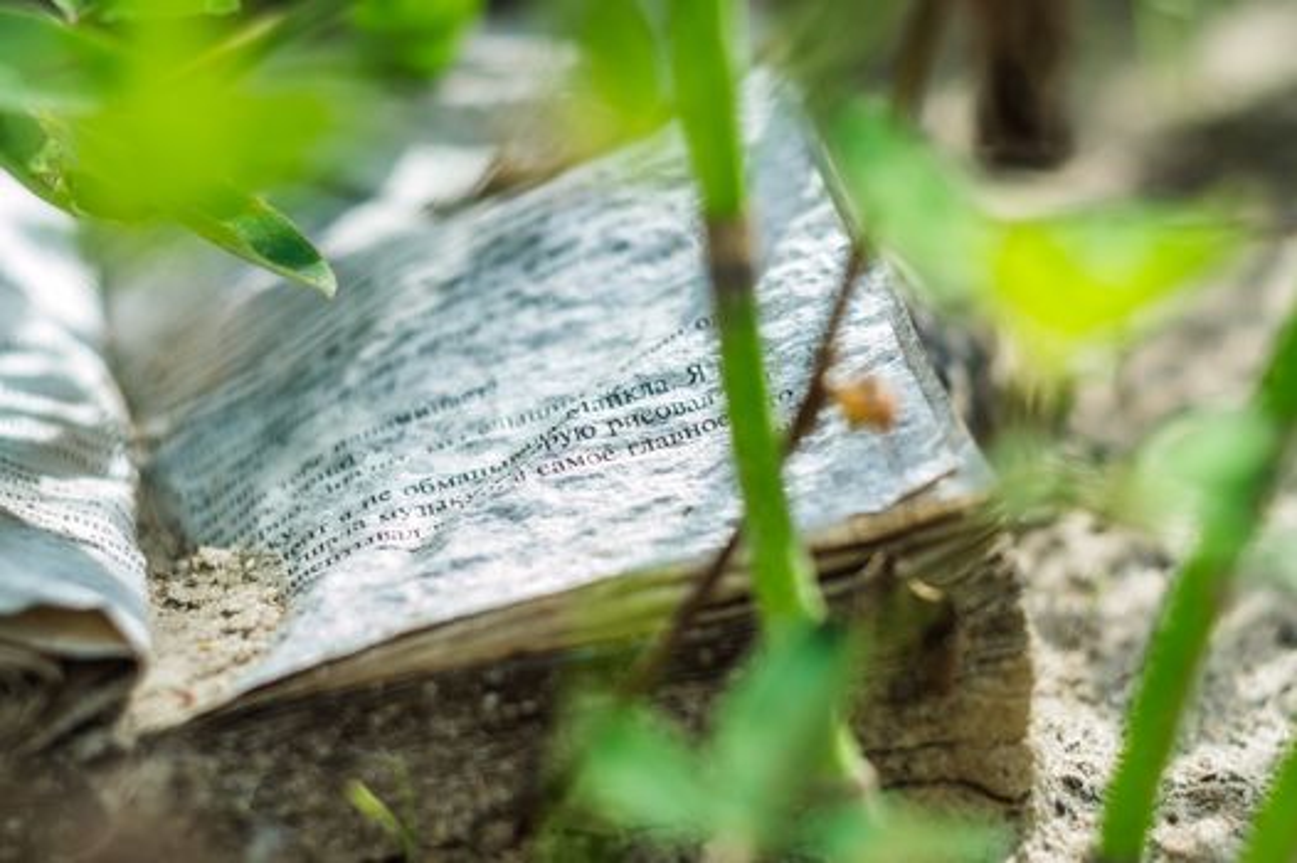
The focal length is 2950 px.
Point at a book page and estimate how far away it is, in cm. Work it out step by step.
Location: (514, 398)
Endpoints: (151, 479), (898, 316)
Apparent size = √((898 − 151)² + (479 − 316)²) = 765 px
Physical size ≈ 13.7 cm
Depth = focal length × physical size / apparent size = 2950 × 13.7 / 765 = 52.8 cm
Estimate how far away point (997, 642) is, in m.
0.487
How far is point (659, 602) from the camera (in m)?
0.457
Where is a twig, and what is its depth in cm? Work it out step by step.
Location: (723, 560)
Endpoints: (639, 694), (861, 250)
Apparent size = √((861 − 639)² + (694 − 250)²) = 496 px
Physical size ≈ 7.2 cm
Depth = focal length × physical size / apparent size = 2950 × 7.2 / 496 = 42.8 cm
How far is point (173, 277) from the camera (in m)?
0.643
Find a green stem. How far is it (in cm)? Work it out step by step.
Location: (758, 440)
Endpoints: (718, 223), (787, 627)
Apparent size = √((787 − 718)² + (627 − 223)²) = 410 px
Physical size ≈ 5.6 cm
Depth = focal length × physical size / apparent size = 2950 × 5.6 / 410 = 40.3 cm
